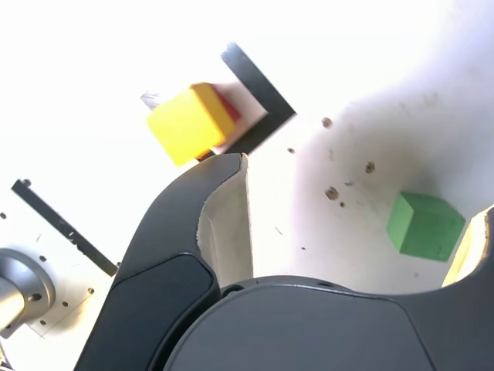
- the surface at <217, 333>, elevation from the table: 226 millimetres
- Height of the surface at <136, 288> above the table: 216 millimetres
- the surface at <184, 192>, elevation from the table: 182 millimetres
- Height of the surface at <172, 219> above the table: 194 millimetres
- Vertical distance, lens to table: 267 millimetres
